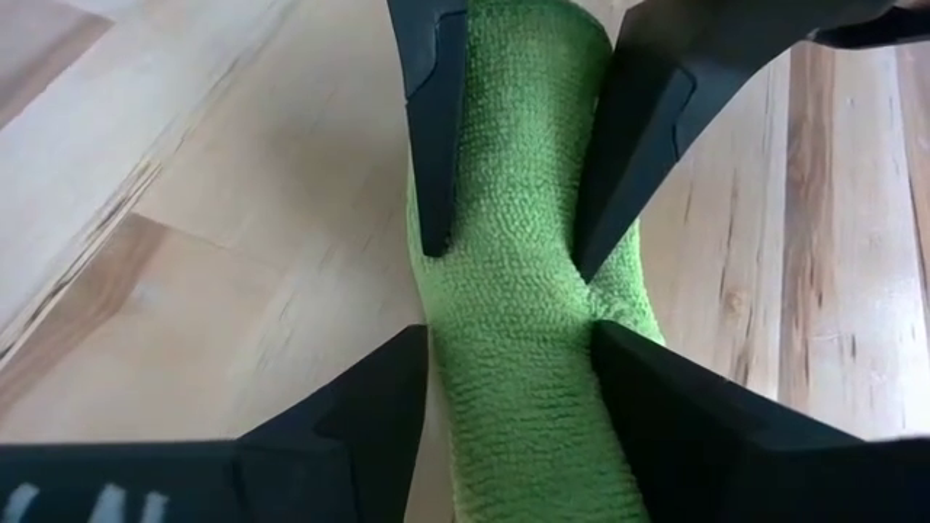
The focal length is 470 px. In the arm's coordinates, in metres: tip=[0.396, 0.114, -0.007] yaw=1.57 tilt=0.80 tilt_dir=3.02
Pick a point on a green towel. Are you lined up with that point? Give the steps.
Green towel: pixel (512, 305)
Where the gripper would land if lowered straight down: (510, 342)
Offset right in the picture ≈ -0.002 m
Offset up in the picture ≈ 0.005 m
Picture right, in the arm's axes = (cos(yaw), sin(yaw)) = (cos(1.57), sin(1.57)) = (0.001, 1.000)
Picture up, in the arm's axes = (-sin(yaw), cos(yaw)) = (-1.000, 0.001)
Move = offset right * picture right + offset up * picture up = -0.002 * (0.001, 1.000) + 0.005 * (-1.000, 0.001) = (-0.005, -0.002) m
Target = tip + move = (0.396, 0.114) + (-0.005, -0.002) = (0.391, 0.112) m
Distance to move = sqrt((-0.005)^2 + (-0.002)^2) = 0.005 m
Lined up (within 0.02 m)? 0.005 < 0.02, so yes
